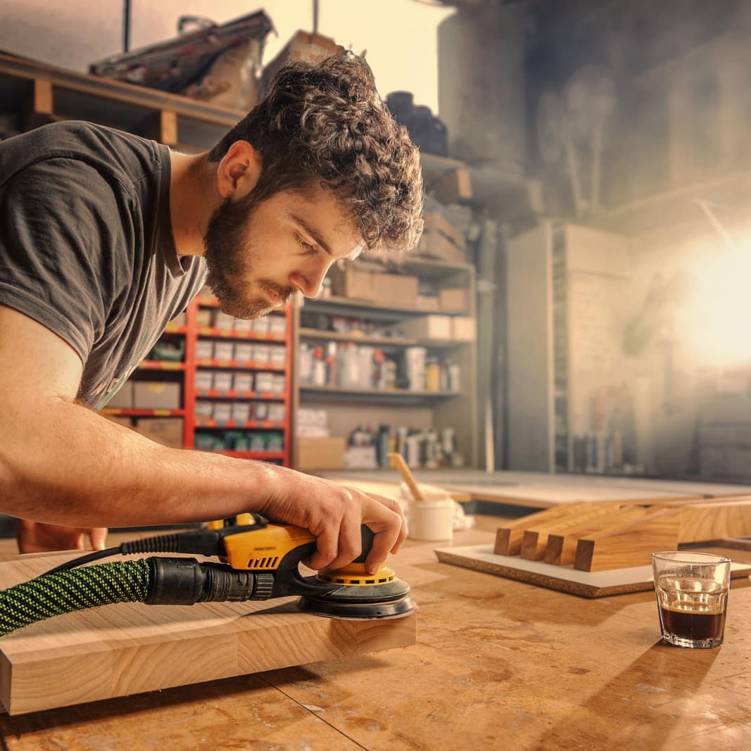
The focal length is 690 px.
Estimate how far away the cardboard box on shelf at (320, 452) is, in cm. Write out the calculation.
Edge pixels: (296, 454), (344, 454)
Real span: about 29.8 cm
Apparent span = 344 - 296 = 48 px
Depth = focal length * real span / apparent span = 690 * 29.8 / 48 = 428.4 cm
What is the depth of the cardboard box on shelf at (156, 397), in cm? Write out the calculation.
Edge pixels: (132, 395), (181, 396)
Real span: about 25.8 cm
Apparent span = sqrt((181 - 132)^2 + (396 - 395)^2) = 49 px
Depth = focal length * real span / apparent span = 690 * 25.8 / 49 = 363.3 cm
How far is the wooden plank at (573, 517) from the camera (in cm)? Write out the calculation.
Edge pixels: (523, 558), (611, 502)
Real span: about 17.8 cm
Apparent span = sqrt((611 - 523)^2 + (558 - 502)^2) = 104 px
Depth = focal length * real span / apparent span = 690 * 17.8 / 104 = 118.1 cm
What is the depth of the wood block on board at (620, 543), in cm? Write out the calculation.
Edge pixels: (574, 566), (679, 527)
Real span: about 18.1 cm
Apparent span = sqrt((679 - 574)^2 + (566 - 527)^2) = 112 px
Depth = focal length * real span / apparent span = 690 * 18.1 / 112 = 111.5 cm
